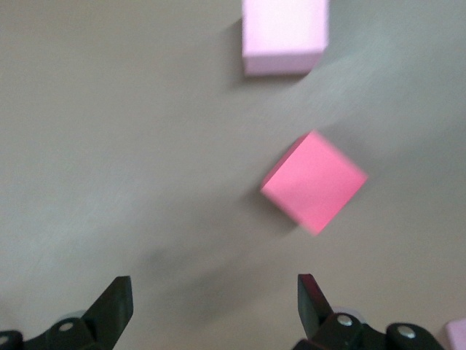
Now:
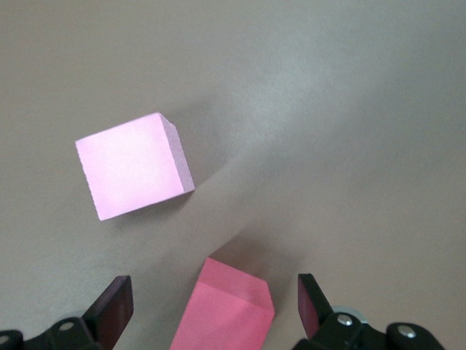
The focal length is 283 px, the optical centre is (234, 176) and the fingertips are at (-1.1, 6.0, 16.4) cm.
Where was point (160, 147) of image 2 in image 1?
[317, 2]
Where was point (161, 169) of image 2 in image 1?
[311, 22]
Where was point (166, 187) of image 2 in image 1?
[310, 41]
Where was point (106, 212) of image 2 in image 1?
[254, 44]
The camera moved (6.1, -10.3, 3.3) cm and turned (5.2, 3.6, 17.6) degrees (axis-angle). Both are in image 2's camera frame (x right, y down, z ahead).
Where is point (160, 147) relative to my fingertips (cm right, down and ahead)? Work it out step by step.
Match in image 1: (317, 2)
Lens distortion: small
With the camera's turn undone = (317, 2) rotated by (-5.2, -3.6, -17.6) degrees = (246, 24)
Shift in y = 24 − 147 = -123 px
Pixels from centre = 24 − 176 = -152 px
Depth = (focal length × move down − pixels from centre × move ahead) ÷ shift = (283 × (-10.3) − (-152) × 3.3) ÷ (-123) = (-2914.9 − (-501.6)) ÷ (-123) = -2413.3 ÷ (-123) = 19.6 cm
Right of the camera = (x − centre x) × depth ÷ focal length = (160 − 234) × 19.6 ÷ 283 = -5.1 cm
Down from the camera = (y − centre y) × depth ÷ focal length = (147 − 176) × 19.6 ÷ 283 = -2.0 cm
Offset = (right, down, depth) − fingertips = (-5.1, -2.0, 19.6) − (-1.1, 6.0, 16.4) = (-4.0, -8.0, 3.2) cm
Between the fingers? no
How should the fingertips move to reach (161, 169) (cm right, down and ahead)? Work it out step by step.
Match in image 1: (311, 22)
Lens distortion: small
With the camera's turn undone = (311, 22) rotated by (-5.2, -3.6, -17.6) degrees = (246, 42)
Shift in y = 42 − 169 = -127 px
Pixels from centre = 42 − 176 = -134 px
Depth = (focal length × move down − pixels from centre × move ahead) ÷ shift = (283 × (-10.3) − (-134) × 3.3) ÷ (-127) = (-2914.9 − (-442.2)) ÷ (-127) = -2472.7 ÷ (-127) = 19.5 cm
Right of the camera = (x − centre x) × depth ÷ focal length = (161 − 234) × 19.5 ÷ 283 = -5.0 cm
Down from the camera = (y − centre y) × depth ÷ focal length = (169 − 176) × 19.5 ÷ 283 = -0.5 cm
Offset = (right, down, depth) − fingertips = (-5.0, -0.5, 19.5) − (-1.1, 6.0, 16.4) = (-3.9, -6.5, 3.1) cm
Between the fingers? no
